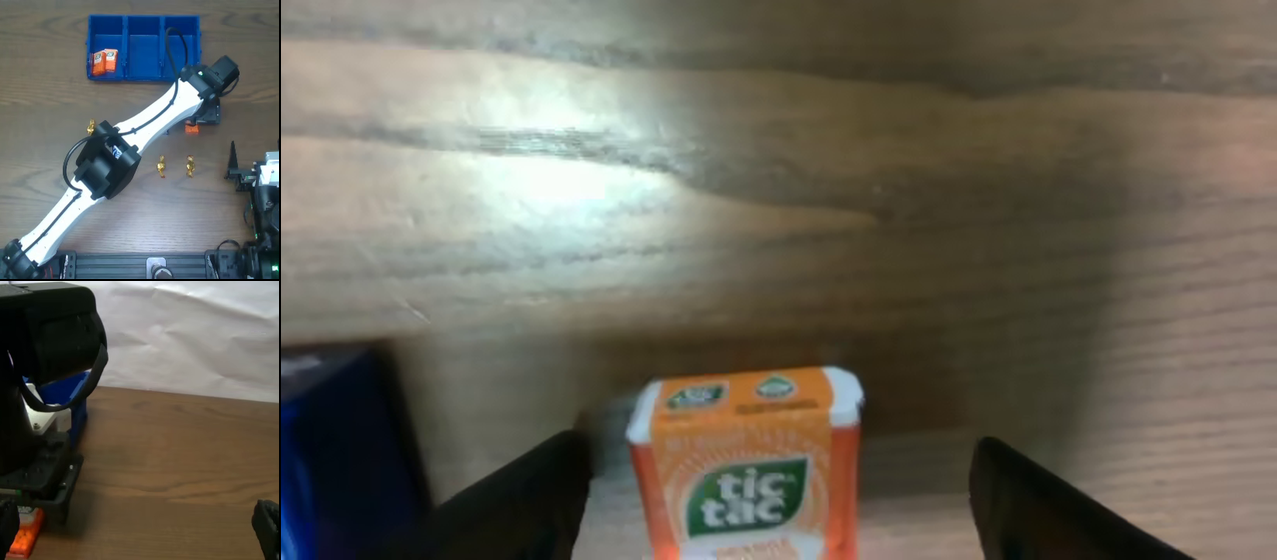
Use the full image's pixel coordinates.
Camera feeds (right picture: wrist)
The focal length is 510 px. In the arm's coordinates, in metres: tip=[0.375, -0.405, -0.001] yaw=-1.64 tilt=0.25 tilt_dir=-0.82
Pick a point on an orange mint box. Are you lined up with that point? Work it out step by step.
Orange mint box: pixel (746, 465)
Spot straight below the gripper: (769, 467)
Gap right in the image ~ -0.005 m
Gap up in the image ~ 0.013 m
Image right, in the arm's axes = (cos(yaw), sin(yaw)) = (cos(-1.64), sin(-1.64)) = (-0.069, -0.998)
Image up, in the arm's axes = (-sin(yaw), cos(yaw)) = (0.998, -0.069)
Move = gap right * image right + gap up * image up = -0.005 * (-0.069, -0.998) + 0.013 * (0.998, -0.069) = (0.013, 0.004) m
New position = tip + move = (0.375, -0.405) + (0.013, 0.004) = (0.388, -0.401) m
Length of the move = sqrt(0.013**2 + 0.004**2) = 0.014 m
Lined up (within 0.02 m)? 0.014 < 0.02, so yes
